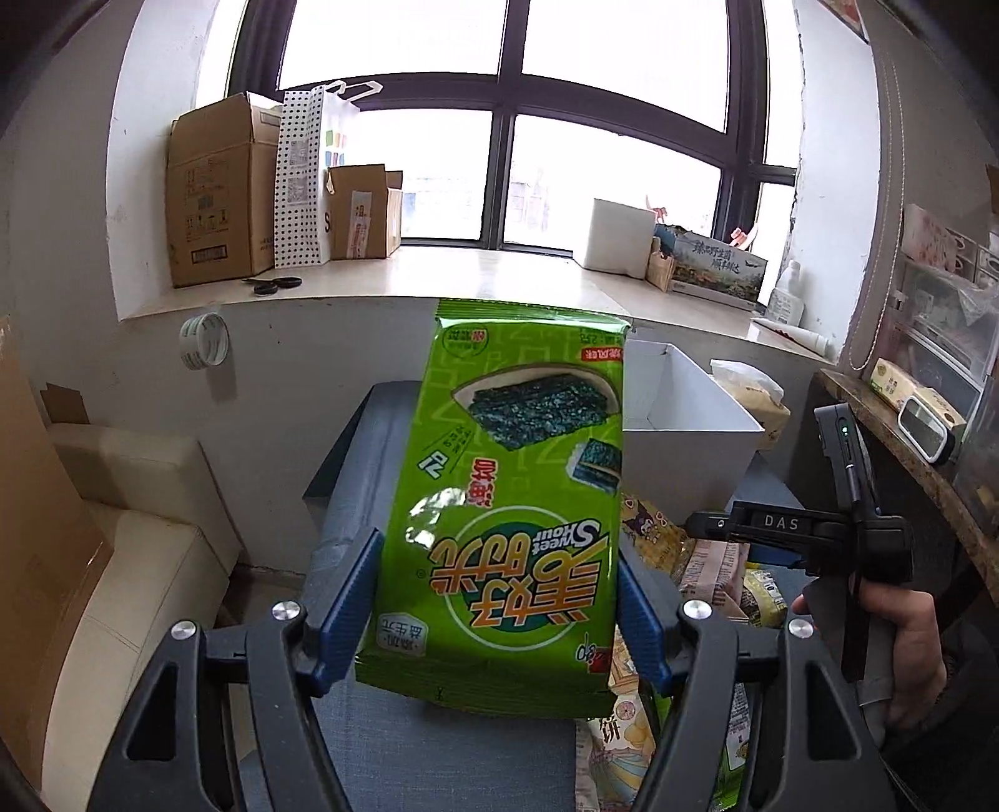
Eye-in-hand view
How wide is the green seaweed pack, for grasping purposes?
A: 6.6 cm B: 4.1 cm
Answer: A
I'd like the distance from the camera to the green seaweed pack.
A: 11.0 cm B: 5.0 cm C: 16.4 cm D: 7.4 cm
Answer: A
